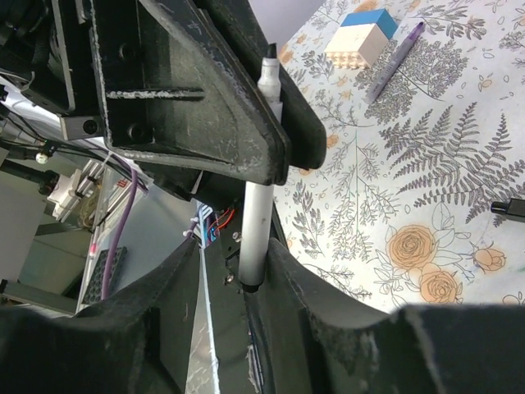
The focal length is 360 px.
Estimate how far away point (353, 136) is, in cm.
40.0
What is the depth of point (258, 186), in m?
0.108
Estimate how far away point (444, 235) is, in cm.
27.8
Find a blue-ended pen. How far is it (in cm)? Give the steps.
Location: (404, 49)
Edges: (366, 102), (422, 22)
Size in pixels = √((422 − 366)² + (102 − 22)²) = 98 px
Physical size ≈ 10.6 cm
Distance = focal length × physical size ÷ size in pixels = 360 × 10.6 ÷ 98 = 38.9 cm
